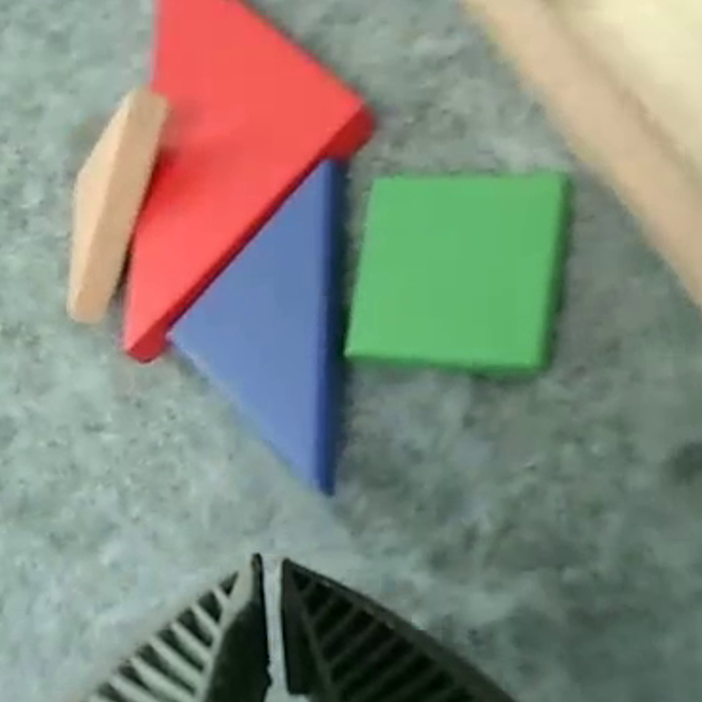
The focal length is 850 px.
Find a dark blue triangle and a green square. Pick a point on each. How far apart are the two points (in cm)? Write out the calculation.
Dark blue triangle: at (274, 332), depth ≈ 15.7 cm
Green square: at (463, 268), depth ≈ 14.6 cm
Difference across the image ≈ 3.5 cm
Depth difference = 15.7 - 14.6 = 1.1 cm
Distance = sqrt(difference across the image^2 + depth difference^2) = sqrt(3.5^2 + 1.1^2) = 3.7 cm
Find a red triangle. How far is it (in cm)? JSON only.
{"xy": [230, 143], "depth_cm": 16.7}
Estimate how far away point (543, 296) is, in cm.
14.1
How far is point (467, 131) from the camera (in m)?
0.162
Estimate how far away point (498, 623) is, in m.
0.141
